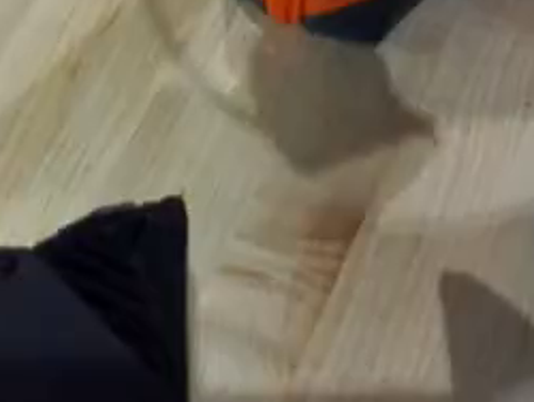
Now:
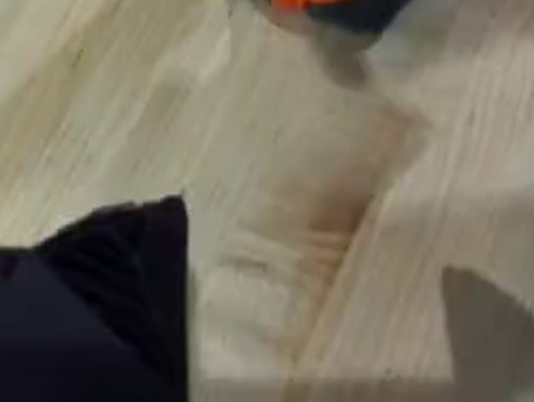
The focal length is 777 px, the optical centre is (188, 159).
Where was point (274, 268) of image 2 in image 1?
[271, 277]
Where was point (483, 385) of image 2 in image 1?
[481, 391]
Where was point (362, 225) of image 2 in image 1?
[359, 233]
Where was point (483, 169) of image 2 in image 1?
[479, 178]
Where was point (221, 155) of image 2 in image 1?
[218, 164]
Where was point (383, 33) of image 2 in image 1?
[379, 44]
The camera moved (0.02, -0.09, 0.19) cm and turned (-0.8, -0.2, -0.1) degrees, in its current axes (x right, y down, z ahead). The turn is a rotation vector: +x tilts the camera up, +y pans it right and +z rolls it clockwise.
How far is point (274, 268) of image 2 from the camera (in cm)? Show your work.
Match in image 1: (271, 277)
Lens distortion: small
Without the rotation = (271, 277) rotated by (0.8, 0.2, 0.1) degrees = (273, 266)
Disparity in y = 266 - 268 = -2 px, too small to triangulate
Depth ≈ 31.8 cm
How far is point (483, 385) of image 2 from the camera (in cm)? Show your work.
Match in image 1: (481, 391)
Lens distortion: small
Without the rotation = (481, 391) rotated by (0.8, 0.2, 0.1) degrees = (483, 380)
Disparity in y = 380 - 385 = -5 px, too small to triangulate
Depth ≈ 29.6 cm
